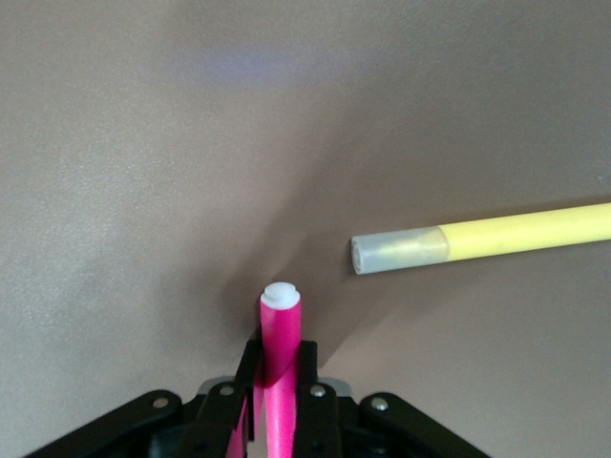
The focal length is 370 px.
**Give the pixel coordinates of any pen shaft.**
(280, 373)

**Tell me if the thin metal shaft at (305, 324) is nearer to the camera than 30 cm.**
I don't see a thin metal shaft.

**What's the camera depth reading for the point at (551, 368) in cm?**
18.4 cm

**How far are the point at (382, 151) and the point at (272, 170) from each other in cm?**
4.2 cm

